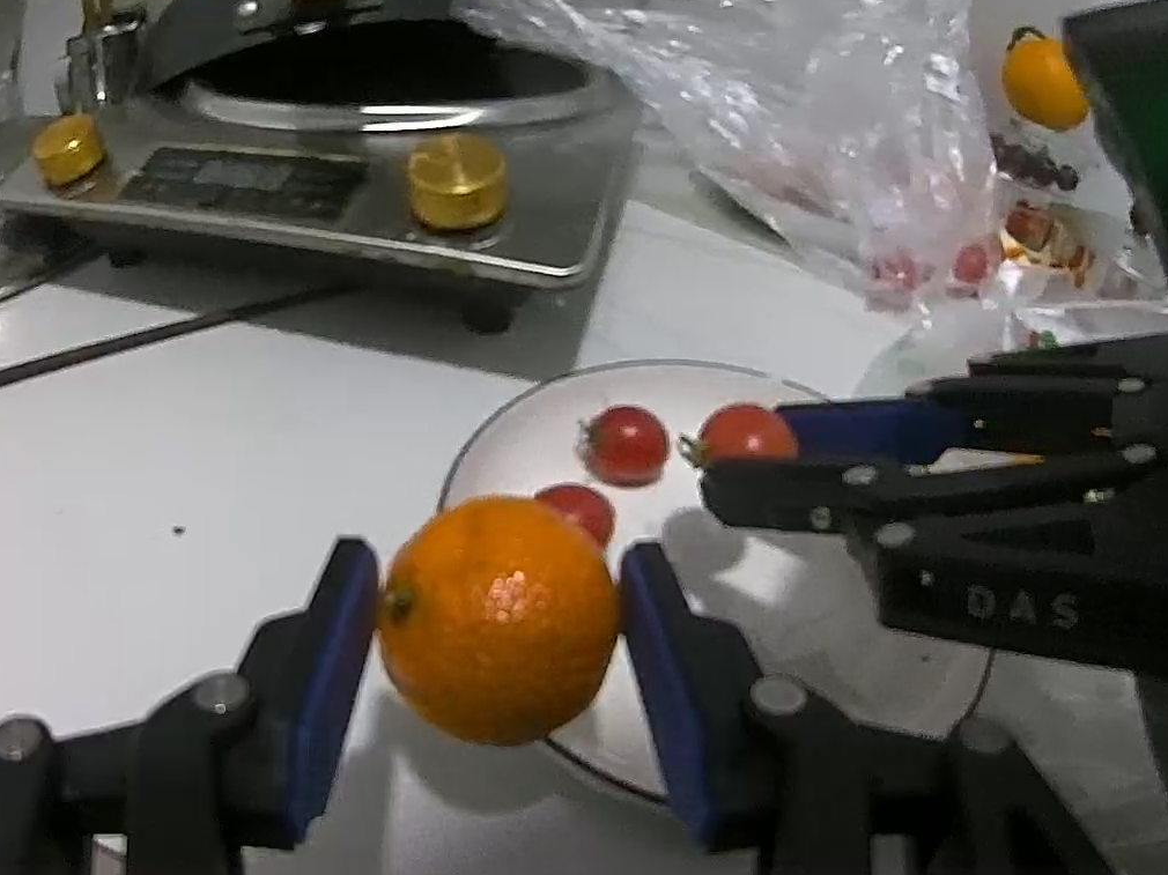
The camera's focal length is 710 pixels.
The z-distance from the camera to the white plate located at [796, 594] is 21.1 cm.
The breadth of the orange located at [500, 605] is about 3.9 cm.
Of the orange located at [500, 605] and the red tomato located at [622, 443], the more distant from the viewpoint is the red tomato.
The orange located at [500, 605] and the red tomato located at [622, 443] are 13.9 cm apart.
